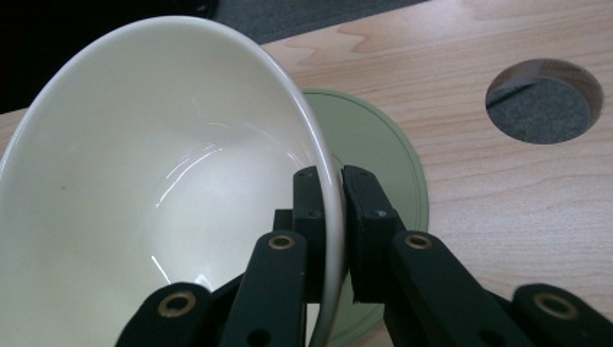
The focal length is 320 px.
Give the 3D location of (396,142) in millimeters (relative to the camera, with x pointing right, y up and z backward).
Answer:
(51, 17, -176)

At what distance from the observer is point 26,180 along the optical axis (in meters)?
0.133

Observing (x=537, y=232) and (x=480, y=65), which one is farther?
(x=480, y=65)

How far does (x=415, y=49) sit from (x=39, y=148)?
20.5 cm

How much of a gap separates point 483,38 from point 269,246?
187mm

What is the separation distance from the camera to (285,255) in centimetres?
6.4

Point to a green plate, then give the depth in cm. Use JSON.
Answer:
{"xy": [369, 152], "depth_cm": 18.0}

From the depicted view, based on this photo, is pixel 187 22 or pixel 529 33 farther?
pixel 529 33

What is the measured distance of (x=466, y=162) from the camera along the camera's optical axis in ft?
0.535

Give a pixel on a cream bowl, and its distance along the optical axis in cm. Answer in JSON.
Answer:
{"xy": [159, 174], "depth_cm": 17.0}

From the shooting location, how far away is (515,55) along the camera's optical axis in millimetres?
172

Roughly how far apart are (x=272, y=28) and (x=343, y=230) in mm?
1263

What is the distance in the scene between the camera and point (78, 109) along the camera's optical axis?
138 millimetres

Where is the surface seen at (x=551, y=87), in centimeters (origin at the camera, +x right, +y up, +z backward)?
(12.7, 4.4, -16.1)

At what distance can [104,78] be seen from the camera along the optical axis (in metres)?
0.131

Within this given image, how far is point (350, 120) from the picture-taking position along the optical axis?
19.1 cm

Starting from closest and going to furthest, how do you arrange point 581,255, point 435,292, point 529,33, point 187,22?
point 435,292, point 187,22, point 581,255, point 529,33

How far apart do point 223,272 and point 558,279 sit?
15.3 centimetres

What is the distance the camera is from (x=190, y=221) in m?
0.167
